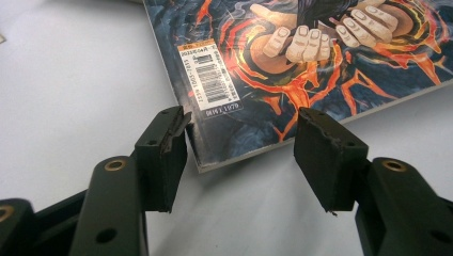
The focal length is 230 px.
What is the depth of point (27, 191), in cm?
10.3
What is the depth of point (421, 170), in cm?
12.1
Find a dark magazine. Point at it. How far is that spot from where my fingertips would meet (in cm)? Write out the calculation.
Where the fingertips would meet: pixel (247, 141), depth ~ 11.2 cm
Dark magazine: pixel (298, 68), depth ~ 11.5 cm
Forward = object depth - fingertip depth = 11.5 - 11.2 = 0.3 cm
Right of the fingertips ~ 2.6 cm
Down from the fingertips ~ -3.6 cm
Straight-line distance = sqrt(forward**2 + right**2 + down**2) = sqrt(0.3**2 + 2.6**2 + (-3.6)**2) = 4.5 cm
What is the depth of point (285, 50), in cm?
12.0
